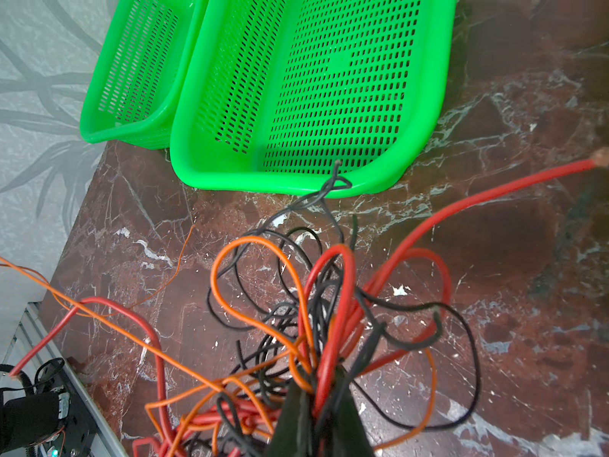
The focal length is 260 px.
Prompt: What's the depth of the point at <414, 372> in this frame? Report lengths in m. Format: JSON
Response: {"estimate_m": 0.204}

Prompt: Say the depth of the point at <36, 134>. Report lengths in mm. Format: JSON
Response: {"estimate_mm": 572}

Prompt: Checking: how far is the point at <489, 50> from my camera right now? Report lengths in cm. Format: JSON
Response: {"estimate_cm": 23.0}

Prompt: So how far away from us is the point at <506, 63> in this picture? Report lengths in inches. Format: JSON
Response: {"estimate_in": 8.7}

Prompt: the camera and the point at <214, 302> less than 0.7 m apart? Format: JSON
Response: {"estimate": true}

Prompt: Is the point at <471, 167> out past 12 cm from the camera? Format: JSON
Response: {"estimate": true}

